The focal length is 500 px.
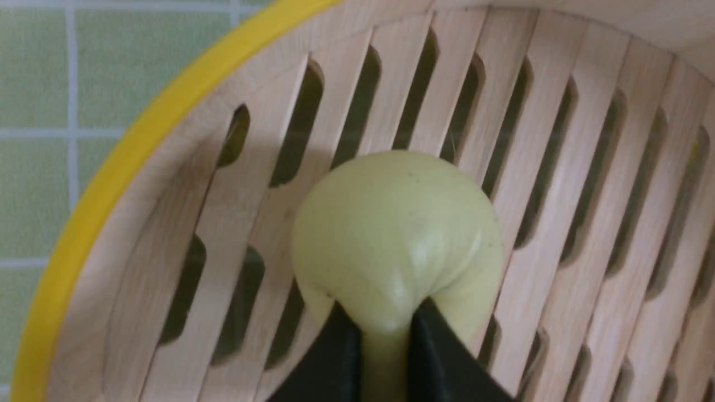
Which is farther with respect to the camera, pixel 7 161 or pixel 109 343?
pixel 7 161

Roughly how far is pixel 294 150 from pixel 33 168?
8.5 cm

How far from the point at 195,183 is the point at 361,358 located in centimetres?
6.4

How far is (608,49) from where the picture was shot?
0.491 feet

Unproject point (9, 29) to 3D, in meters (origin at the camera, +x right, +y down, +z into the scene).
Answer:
(-0.109, -0.055, 0.156)

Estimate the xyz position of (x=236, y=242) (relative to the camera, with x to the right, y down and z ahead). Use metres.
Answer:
(-0.033, 0.009, 0.134)

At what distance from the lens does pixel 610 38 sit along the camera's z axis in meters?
0.150

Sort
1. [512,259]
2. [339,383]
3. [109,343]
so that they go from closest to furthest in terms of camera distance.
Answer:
[339,383] → [109,343] → [512,259]

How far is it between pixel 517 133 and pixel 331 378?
98 mm

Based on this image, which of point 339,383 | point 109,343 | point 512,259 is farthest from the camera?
point 512,259

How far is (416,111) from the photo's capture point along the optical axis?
5.82 inches

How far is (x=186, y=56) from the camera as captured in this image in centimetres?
16.4

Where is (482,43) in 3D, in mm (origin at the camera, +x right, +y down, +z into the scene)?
(36, -48, 147)

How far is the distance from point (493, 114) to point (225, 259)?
8.7 cm

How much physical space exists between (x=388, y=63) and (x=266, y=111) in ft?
0.128

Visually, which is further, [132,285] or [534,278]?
[534,278]

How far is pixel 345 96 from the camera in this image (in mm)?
142

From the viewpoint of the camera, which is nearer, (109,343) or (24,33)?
(109,343)

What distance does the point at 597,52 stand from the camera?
150 millimetres

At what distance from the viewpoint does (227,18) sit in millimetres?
165

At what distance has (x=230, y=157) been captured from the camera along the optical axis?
135 millimetres

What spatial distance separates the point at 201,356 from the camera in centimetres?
13.3
